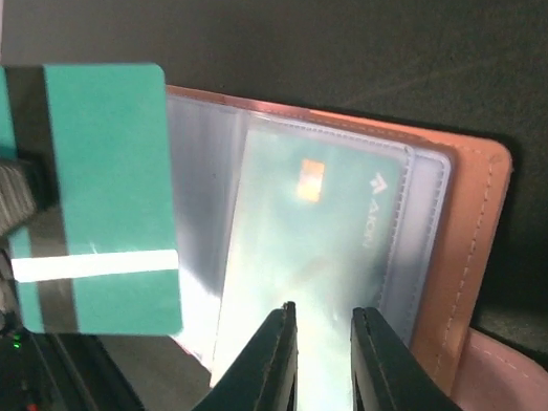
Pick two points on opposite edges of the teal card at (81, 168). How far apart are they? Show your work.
Actual size ≈ 8.5 cm
Opposite edges: (74, 66), (94, 333)
Apparent size = √((94 - 74)² + (333 - 66)²) = 268 px
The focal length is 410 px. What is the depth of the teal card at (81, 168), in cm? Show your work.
Depth = focal length × actual size / apparent size = 410 × 8.5 / 268 = 13.0 cm
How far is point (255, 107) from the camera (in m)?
0.14
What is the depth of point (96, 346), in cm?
26.1
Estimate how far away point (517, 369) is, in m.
0.08
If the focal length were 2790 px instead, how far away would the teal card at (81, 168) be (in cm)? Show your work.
Depth = focal length × actual size / apparent size = 2790 × 8.5 / 268 = 88.5 cm
